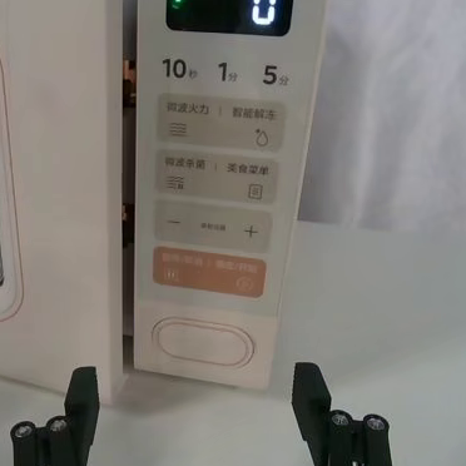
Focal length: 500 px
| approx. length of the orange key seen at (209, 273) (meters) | 0.060 |
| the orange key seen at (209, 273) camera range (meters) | 0.262 |
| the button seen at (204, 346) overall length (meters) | 0.057 |
